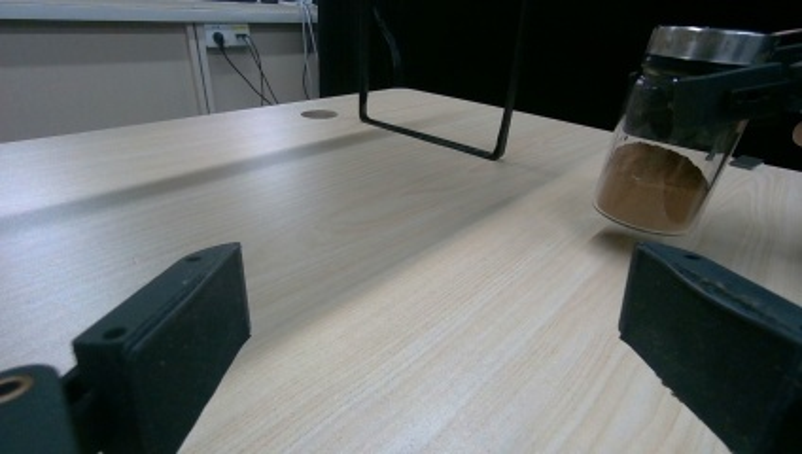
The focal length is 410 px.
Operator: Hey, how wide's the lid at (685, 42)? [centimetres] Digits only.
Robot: 1.6
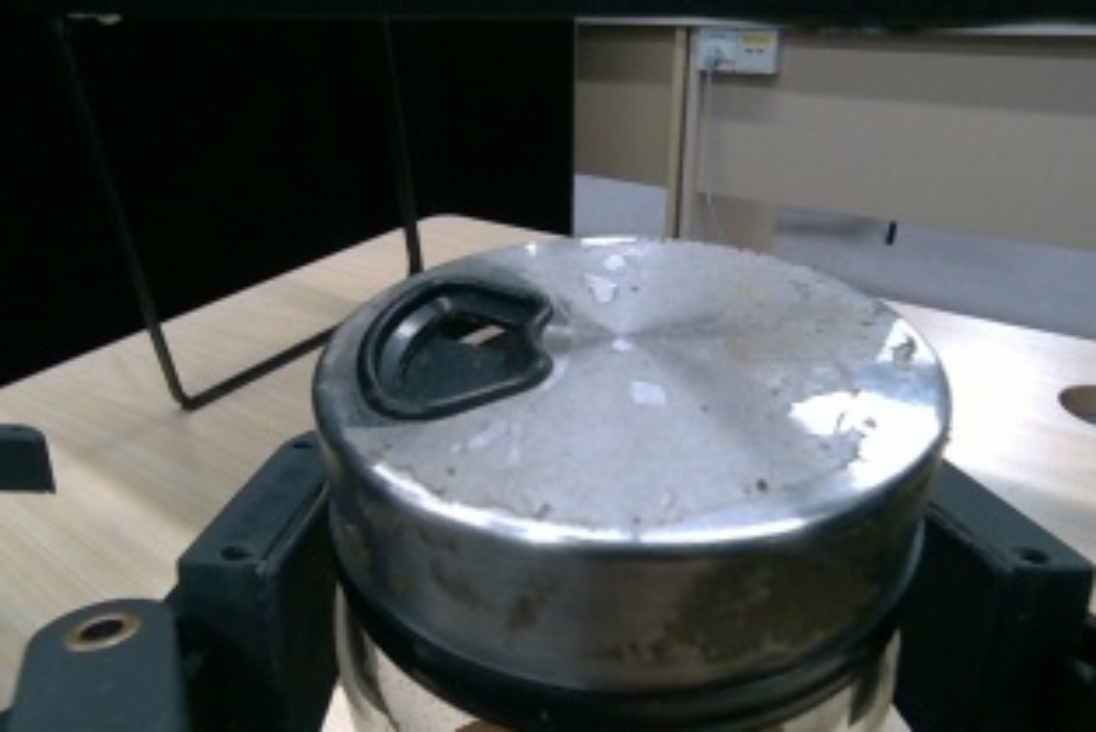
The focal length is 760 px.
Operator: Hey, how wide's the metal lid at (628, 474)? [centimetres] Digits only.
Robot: 4.8
